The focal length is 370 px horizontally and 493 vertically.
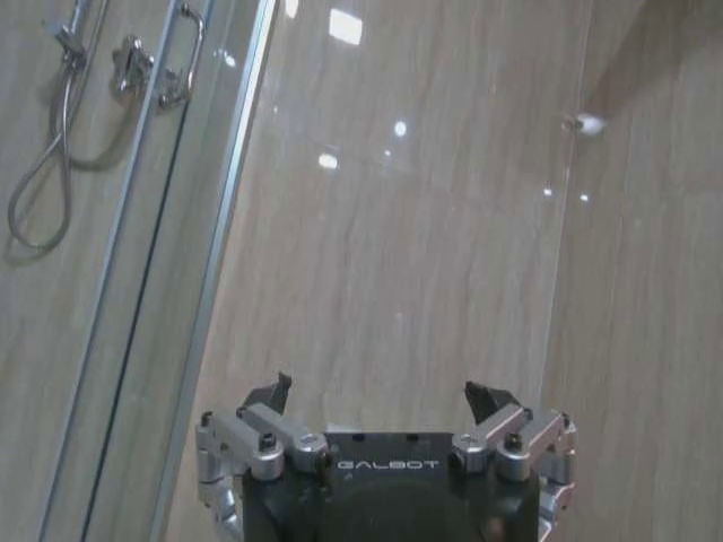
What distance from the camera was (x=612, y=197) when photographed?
1.026 meters

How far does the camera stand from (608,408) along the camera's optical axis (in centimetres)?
86.2

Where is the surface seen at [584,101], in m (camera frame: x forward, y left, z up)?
(1.262, -0.774, 0.458)

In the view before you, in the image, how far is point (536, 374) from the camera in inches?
42.70

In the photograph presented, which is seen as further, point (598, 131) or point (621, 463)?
point (598, 131)

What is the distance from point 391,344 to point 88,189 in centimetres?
86.4

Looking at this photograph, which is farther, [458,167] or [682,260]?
[458,167]

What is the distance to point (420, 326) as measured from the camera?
1.044 m

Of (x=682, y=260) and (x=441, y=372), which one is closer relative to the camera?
(x=682, y=260)

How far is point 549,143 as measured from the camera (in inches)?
48.37

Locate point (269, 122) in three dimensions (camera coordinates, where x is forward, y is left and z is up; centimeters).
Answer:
(108.6, 27.5, 34.2)

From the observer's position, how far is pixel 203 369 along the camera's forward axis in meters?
0.943

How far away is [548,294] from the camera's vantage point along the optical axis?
1.106 metres

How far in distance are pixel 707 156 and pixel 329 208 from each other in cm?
90.2

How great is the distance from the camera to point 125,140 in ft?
3.227

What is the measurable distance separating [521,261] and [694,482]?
557 millimetres

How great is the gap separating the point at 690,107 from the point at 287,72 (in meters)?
1.064

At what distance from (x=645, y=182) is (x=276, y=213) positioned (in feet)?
3.232

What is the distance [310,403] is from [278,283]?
0.255 m

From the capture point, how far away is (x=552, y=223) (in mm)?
1141

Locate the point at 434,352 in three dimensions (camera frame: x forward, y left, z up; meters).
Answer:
(1.045, -0.205, -0.163)
